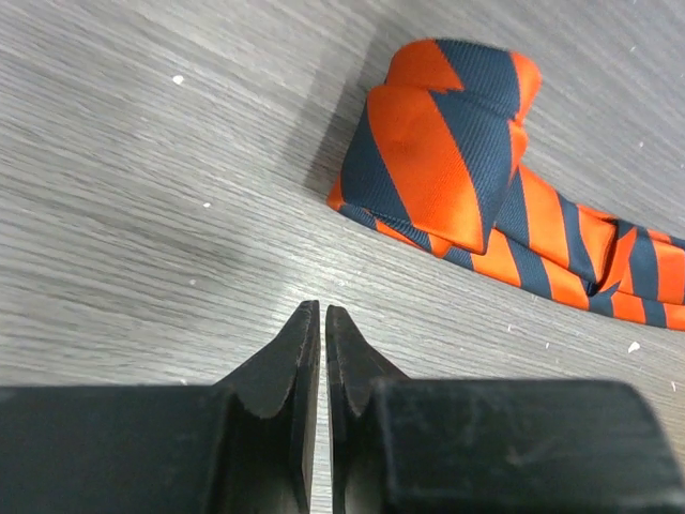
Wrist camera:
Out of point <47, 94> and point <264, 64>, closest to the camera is point <47, 94>.
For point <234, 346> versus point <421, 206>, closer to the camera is point <421, 206>.
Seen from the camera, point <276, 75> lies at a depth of seven inches.
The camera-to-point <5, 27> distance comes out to five inches.
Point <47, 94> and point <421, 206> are five inches apart.
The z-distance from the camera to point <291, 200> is seven inches.
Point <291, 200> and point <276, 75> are two inches apart.
